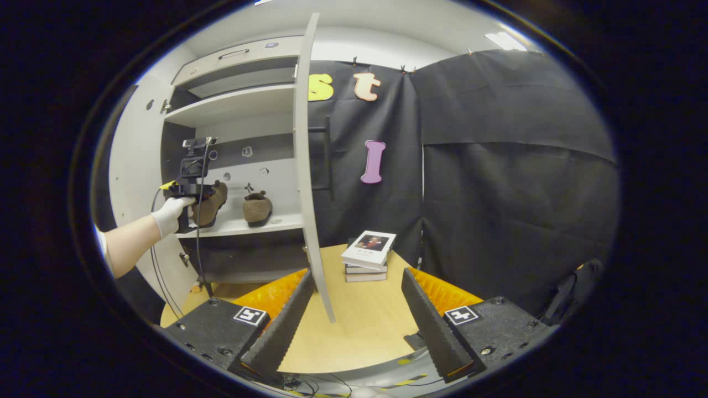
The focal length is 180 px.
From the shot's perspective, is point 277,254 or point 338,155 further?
point 338,155

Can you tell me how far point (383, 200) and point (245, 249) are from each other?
34.14 inches

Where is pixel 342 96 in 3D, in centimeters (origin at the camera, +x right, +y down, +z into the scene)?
(-7.6, -76.3, 92.1)

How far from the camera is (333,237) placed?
1.09 metres

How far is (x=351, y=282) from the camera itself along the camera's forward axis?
0.66m

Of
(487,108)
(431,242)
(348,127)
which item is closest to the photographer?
(487,108)

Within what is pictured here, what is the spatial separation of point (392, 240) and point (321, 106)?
3.049ft

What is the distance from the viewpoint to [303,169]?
22.1 centimetres

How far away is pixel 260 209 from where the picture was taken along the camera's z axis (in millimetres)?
466

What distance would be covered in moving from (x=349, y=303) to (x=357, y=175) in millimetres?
792

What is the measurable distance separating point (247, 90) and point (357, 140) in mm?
750

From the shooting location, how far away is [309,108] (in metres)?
0.87

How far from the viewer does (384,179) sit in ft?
3.64

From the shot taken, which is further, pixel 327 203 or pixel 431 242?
pixel 431 242

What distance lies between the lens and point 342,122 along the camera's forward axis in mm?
957

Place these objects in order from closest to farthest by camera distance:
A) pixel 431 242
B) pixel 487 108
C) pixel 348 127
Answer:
pixel 487 108 → pixel 348 127 → pixel 431 242

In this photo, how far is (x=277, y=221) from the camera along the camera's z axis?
503mm

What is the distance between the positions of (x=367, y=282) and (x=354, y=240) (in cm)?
28.9

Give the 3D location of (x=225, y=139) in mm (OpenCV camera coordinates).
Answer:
(-551, -309, 558)

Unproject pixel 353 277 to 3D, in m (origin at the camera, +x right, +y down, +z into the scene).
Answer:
(-0.006, 0.349, 0.670)

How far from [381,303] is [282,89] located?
0.86 metres

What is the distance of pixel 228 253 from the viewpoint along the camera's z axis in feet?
1.91

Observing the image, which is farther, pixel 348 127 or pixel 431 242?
pixel 431 242
